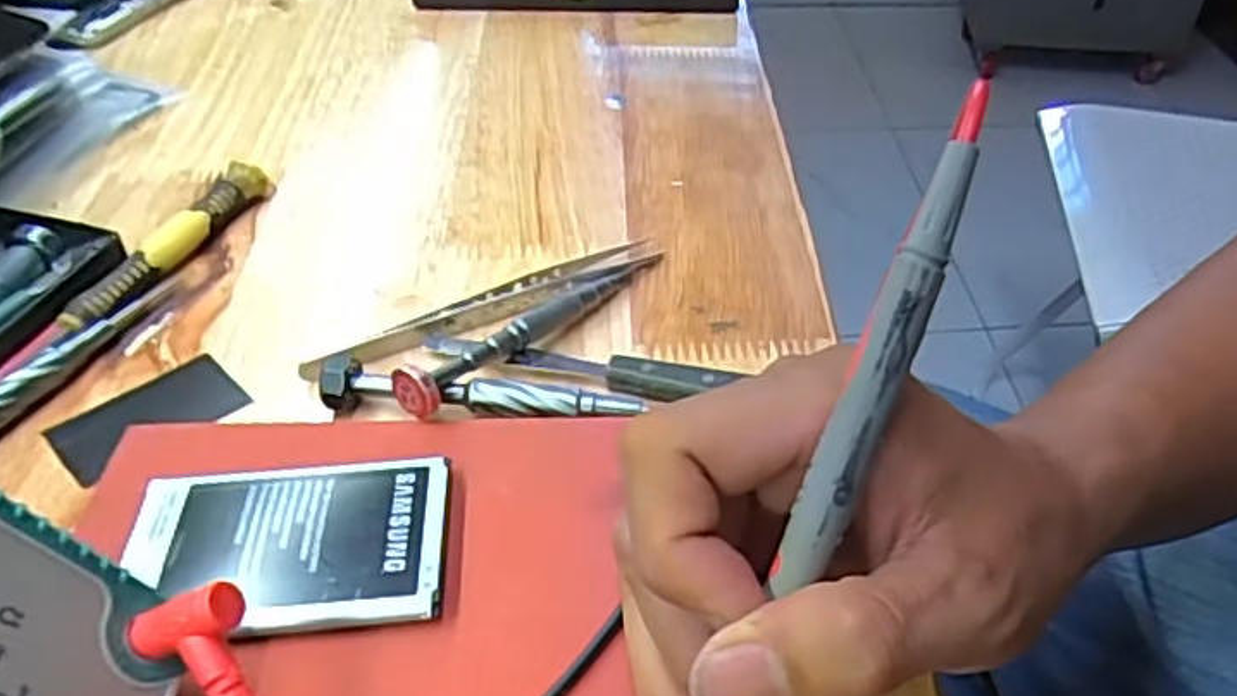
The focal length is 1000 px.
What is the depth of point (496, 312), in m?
0.343
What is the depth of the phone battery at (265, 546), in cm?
26.0
